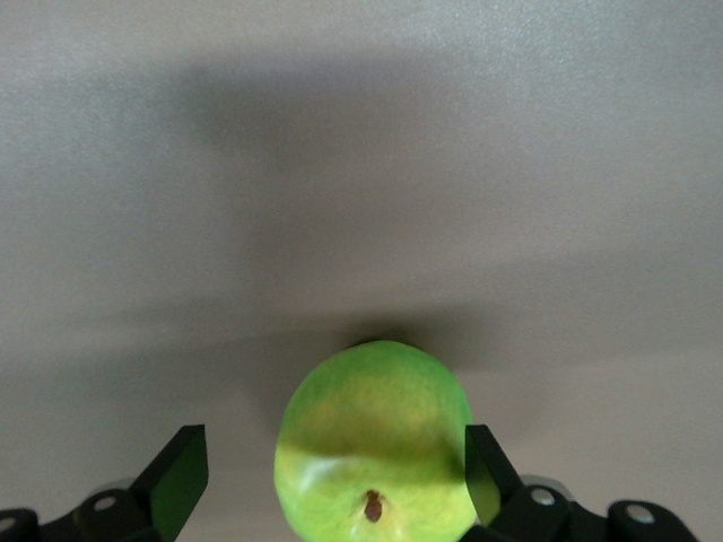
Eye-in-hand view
L/R of the green apple w.r.t. gripper - Right.
the green apple range from camera - 141 mm.
